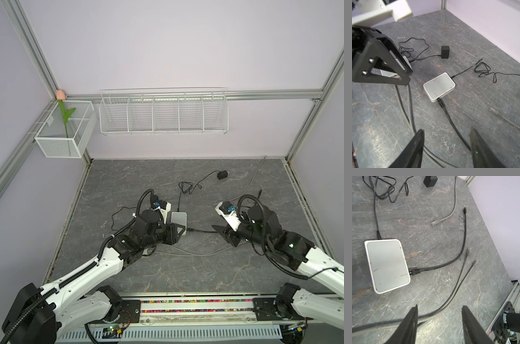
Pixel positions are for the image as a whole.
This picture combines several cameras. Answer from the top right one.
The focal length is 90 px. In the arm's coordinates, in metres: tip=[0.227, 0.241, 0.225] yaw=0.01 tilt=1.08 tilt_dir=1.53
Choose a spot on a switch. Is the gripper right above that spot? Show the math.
Switch: at (438, 85)
Going straight down, the gripper lands at: (439, 145)
Offset right in the picture: about -0.008 m
Offset up in the picture: about 0.170 m
Picture right, in the arm's axes = (cos(yaw), sin(yaw)) = (cos(0.01), sin(0.01)) = (1.000, 0.010)
Picture up, in the arm's axes = (-sin(yaw), cos(yaw)) = (-0.010, 1.000)
Move = offset right * picture right + offset up * picture up = -0.008 * (1.000, 0.010) + 0.170 * (-0.010, 1.000) = (-0.010, 0.170) m
Target = tip + move = (0.227, 0.241) + (-0.010, 0.170) = (0.217, 0.411) m
Distance to move = sqrt((-0.010)^2 + 0.170^2) = 0.170 m
Lined up (within 0.02 m)? 0.170 >= 0.02, so no
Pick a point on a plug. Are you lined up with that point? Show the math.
Plug: at (440, 102)
Going straight down, the gripper lands at: (439, 145)
Offset right in the picture: about -0.001 m
Offset up in the picture: about 0.114 m
Picture right, in the arm's axes = (cos(yaw), sin(yaw)) = (cos(0.01), sin(0.01)) = (1.000, 0.010)
Picture up, in the arm's axes = (-sin(yaw), cos(yaw)) = (-0.010, 1.000)
Move = offset right * picture right + offset up * picture up = -0.001 * (1.000, 0.010) + 0.114 * (-0.010, 1.000) = (-0.002, 0.114) m
Target = tip + move = (0.227, 0.241) + (-0.002, 0.114) = (0.225, 0.355) m
Distance to move = sqrt((-0.002)^2 + 0.114^2) = 0.114 m
Lined up (within 0.02 m)? 0.114 >= 0.02, so no
